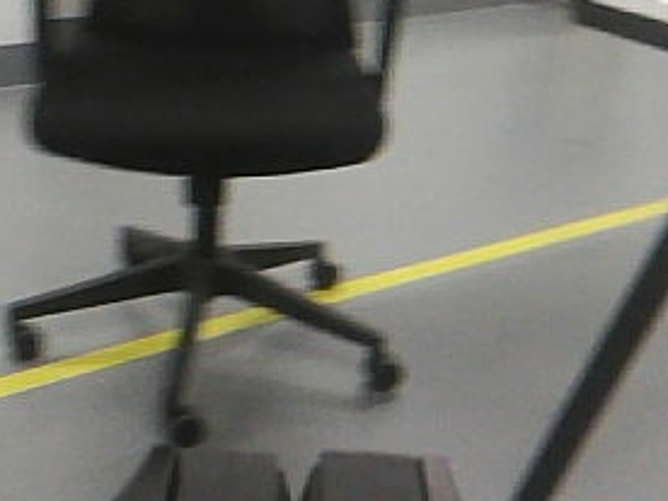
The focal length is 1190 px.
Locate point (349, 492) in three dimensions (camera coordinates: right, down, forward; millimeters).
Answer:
(1, 23, 112)

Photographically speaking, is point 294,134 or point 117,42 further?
point 117,42

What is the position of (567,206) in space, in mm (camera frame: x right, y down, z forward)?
(511, -95, 2657)

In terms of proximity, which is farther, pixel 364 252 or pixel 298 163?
pixel 364 252

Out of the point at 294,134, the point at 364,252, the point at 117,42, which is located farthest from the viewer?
the point at 364,252

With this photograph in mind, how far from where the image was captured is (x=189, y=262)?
1.78 m

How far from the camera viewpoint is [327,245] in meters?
2.28

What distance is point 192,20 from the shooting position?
6.398ft

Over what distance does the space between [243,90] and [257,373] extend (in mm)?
451

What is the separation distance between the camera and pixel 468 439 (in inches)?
68.64

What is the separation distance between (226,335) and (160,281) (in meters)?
0.17

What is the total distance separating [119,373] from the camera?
184.6 cm

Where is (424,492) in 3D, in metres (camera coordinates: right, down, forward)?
(0.009, 0.023, 0.115)

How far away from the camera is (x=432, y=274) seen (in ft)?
7.32

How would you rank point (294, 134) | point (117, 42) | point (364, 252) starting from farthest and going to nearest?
point (364, 252) → point (117, 42) → point (294, 134)

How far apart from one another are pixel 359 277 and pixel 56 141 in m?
0.74

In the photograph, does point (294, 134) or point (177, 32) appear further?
point (177, 32)

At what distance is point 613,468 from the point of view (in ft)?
5.71

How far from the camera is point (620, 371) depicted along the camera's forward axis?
1.44 meters

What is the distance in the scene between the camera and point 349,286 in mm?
2139

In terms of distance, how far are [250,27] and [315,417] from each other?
0.67 metres

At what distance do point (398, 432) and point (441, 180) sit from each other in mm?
1129

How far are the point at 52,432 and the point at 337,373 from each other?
1.437 feet
